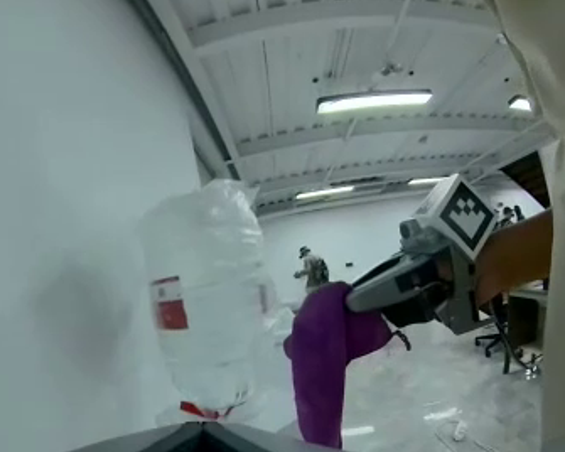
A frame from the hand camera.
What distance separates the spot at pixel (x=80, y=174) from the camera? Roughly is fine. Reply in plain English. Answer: 491 mm.
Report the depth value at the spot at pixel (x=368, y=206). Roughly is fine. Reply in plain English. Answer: Somewhere near 5863 mm.
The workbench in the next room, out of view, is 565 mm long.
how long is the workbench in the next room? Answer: It's 565 mm long.
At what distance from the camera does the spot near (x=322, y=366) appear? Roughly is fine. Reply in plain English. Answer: Depth: 262 mm.
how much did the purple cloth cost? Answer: Can't tell the cloth's price from a photo.
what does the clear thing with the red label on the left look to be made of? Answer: clear plastic
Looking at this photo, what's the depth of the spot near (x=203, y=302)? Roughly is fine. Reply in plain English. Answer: Maybe 466 mm.
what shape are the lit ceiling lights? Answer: They're long, narrow rectangles.
